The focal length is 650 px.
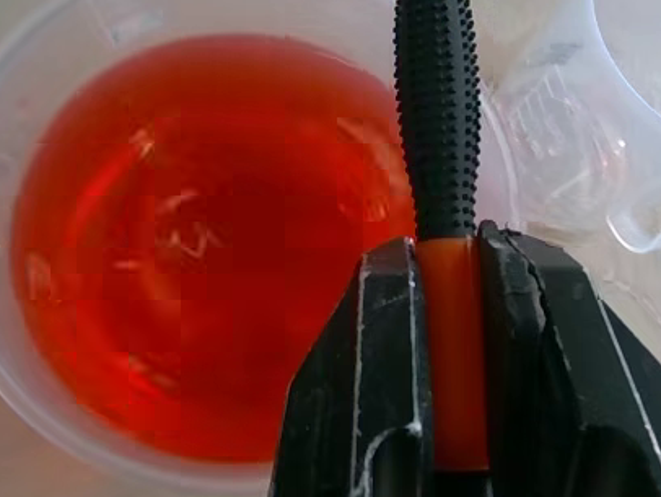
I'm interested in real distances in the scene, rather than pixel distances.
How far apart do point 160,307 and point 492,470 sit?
0.10 metres

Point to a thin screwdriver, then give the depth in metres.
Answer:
(438, 124), 0.091 metres

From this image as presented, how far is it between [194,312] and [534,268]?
0.10 metres

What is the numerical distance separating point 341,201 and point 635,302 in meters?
0.11

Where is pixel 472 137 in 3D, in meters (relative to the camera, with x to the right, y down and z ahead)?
(0.021, -0.016, 0.092)

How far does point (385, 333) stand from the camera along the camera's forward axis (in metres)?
0.07

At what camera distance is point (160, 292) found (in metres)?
0.16

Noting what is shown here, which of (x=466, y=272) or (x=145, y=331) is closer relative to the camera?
(x=466, y=272)

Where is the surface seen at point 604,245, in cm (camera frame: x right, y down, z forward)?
(9.0, -0.1, 20.4)

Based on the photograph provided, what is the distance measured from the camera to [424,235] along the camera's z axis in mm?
87

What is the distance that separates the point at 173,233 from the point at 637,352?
0.12 m

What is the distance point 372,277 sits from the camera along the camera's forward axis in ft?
0.25

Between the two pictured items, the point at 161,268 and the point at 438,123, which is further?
the point at 161,268

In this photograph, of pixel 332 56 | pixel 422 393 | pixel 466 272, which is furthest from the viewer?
pixel 332 56

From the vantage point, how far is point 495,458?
7.1 centimetres

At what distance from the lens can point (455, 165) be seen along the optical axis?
89mm

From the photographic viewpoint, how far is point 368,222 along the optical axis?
0.16 metres

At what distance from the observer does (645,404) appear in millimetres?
59
